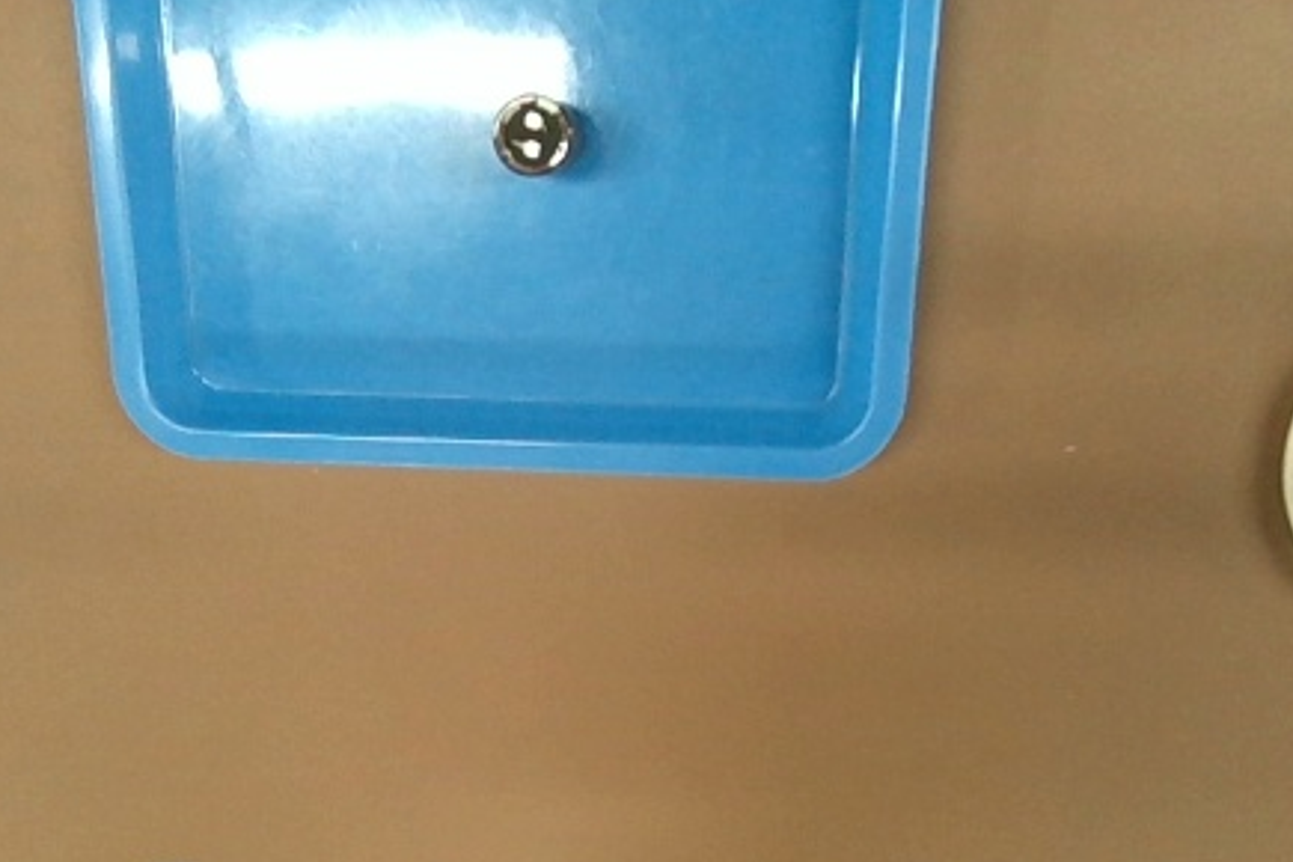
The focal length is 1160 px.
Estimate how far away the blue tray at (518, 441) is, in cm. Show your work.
Physical size ≈ 33.8 cm
Opposite edges: (87, 129), (931, 129)
Size in pixels = 931 - 87 = 844 px
Distance = focal length · physical size / size in pixels = 1160 · 33.8 / 844 = 46.5 cm
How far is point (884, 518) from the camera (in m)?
0.512
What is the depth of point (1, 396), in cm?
52.7
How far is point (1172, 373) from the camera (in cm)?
48.3
